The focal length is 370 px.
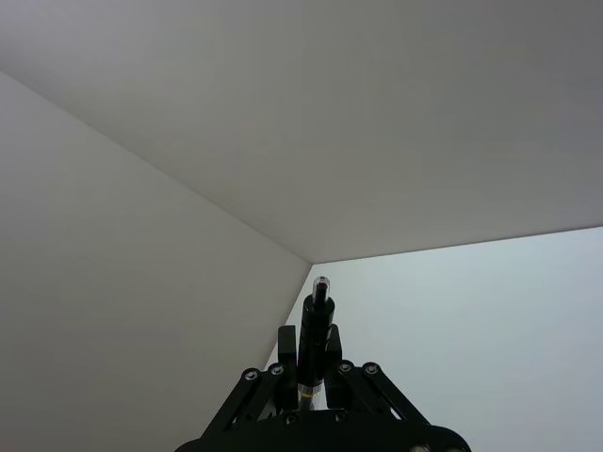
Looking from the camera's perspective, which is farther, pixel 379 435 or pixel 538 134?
pixel 538 134

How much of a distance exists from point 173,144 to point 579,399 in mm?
644

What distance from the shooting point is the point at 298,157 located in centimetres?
50.0

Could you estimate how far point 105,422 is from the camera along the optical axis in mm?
734

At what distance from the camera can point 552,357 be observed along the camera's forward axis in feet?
1.147

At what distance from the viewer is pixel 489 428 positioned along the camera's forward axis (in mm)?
366

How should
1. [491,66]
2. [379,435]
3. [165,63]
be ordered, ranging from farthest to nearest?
[165,63] → [491,66] → [379,435]

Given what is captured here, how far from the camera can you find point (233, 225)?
0.927 m

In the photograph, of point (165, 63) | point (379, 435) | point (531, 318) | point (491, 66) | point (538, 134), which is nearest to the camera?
point (379, 435)

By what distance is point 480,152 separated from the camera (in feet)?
1.134

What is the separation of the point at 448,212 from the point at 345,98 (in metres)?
0.204

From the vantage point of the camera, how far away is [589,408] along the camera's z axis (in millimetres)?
306

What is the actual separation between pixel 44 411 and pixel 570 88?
91.1 cm

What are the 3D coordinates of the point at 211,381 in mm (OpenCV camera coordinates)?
(-198, 355, 842)

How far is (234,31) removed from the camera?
0.343 metres

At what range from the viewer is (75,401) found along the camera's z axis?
0.716m

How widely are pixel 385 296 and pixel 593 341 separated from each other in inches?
12.39

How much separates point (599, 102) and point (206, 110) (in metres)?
0.418

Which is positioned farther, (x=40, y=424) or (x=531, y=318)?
(x=40, y=424)

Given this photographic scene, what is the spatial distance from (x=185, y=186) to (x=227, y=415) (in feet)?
2.596

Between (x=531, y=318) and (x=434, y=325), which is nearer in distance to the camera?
(x=531, y=318)

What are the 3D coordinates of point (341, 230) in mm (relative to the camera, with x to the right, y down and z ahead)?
(76, 7, 658)

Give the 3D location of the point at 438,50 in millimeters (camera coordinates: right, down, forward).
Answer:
(103, -130, 271)
